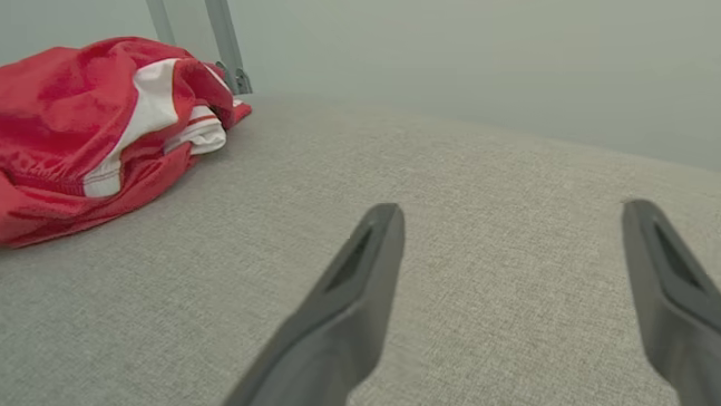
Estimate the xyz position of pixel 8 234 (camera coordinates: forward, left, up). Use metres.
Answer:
(0.399, 0.216, -0.019)

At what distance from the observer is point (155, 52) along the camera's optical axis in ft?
1.55

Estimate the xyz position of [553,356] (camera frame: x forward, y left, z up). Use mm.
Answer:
(250, -90, -73)

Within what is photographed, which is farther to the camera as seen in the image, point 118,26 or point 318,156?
point 118,26

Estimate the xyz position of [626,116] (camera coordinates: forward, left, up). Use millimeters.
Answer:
(659, -344, 112)

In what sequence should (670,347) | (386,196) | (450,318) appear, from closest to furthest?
1. (670,347)
2. (450,318)
3. (386,196)

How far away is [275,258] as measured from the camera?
1.156ft

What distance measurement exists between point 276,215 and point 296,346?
31.4 centimetres

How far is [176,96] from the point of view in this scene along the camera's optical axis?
457mm

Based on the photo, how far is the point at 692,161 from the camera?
2.066ft

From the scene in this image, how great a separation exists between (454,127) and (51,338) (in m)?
0.31

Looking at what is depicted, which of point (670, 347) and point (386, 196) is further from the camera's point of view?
point (386, 196)

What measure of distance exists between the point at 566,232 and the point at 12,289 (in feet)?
1.10

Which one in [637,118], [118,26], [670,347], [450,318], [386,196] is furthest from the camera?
[118,26]

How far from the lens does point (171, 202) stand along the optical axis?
433mm

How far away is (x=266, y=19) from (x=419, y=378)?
2.785 feet

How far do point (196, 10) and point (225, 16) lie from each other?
0.161 feet

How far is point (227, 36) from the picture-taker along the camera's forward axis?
1048 mm

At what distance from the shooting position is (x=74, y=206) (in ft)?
1.32

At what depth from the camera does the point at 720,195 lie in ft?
1.10

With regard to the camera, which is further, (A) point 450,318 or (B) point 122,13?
(B) point 122,13

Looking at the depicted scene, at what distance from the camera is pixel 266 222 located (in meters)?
0.39

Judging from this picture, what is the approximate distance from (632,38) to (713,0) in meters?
0.10
